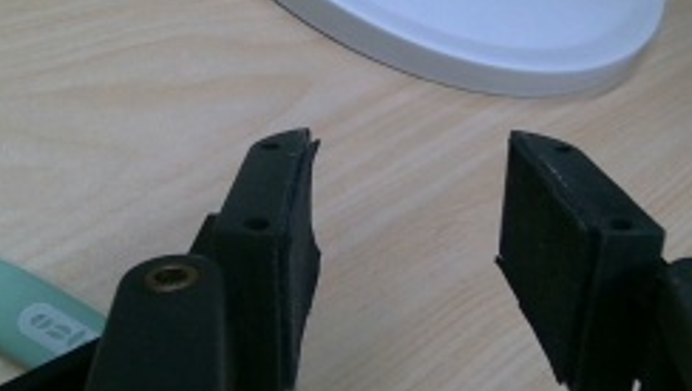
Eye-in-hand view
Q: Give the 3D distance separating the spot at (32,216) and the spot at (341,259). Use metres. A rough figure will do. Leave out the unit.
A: 0.07
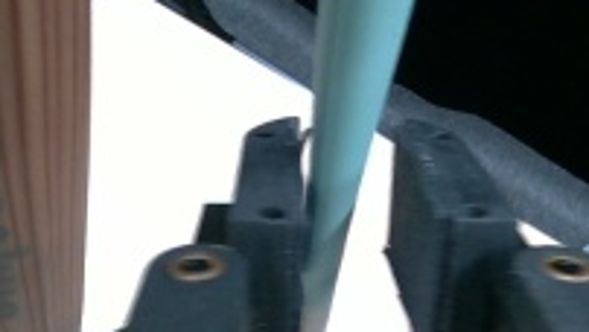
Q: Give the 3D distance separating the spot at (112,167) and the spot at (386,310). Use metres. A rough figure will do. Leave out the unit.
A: 0.24
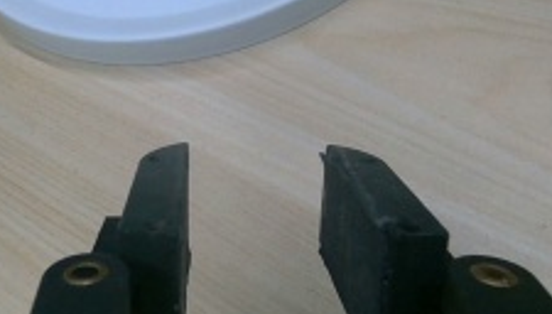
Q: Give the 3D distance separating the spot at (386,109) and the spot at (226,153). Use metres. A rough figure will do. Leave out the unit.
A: 0.05
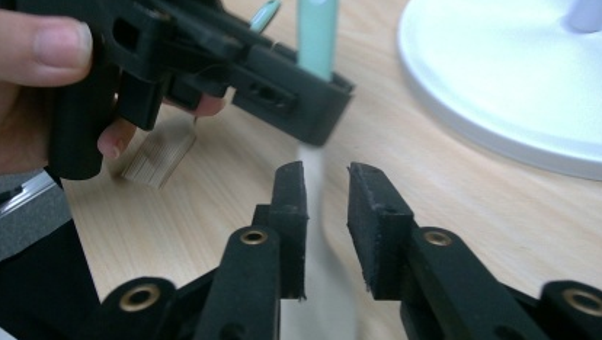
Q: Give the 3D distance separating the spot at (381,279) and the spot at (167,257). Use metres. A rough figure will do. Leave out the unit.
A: 0.13
